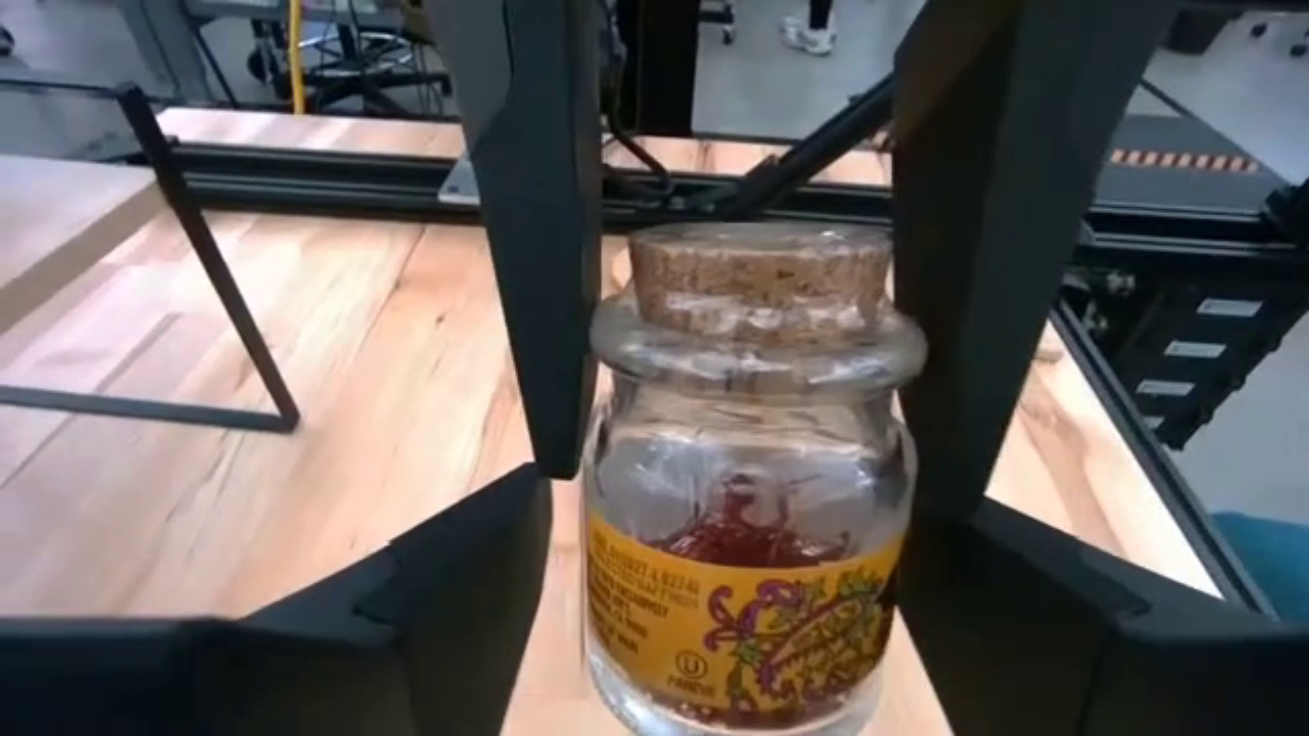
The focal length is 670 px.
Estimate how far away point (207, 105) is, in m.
2.189
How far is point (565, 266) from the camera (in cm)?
6.9
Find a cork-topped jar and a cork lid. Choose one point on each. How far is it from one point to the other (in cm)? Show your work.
Cork-topped jar: pixel (747, 473), depth: about 6.7 cm
Cork lid: pixel (751, 313), depth: about 6.7 cm
Difference across the image: about 1.6 cm
Depth difference = 6.7 - 6.7 = 0.0 cm
Distance = sqrt(difference across the image^2 + depth difference^2) = sqrt(1.6^2 + 0.0^2) = 1.6 cm
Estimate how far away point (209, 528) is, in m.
0.306
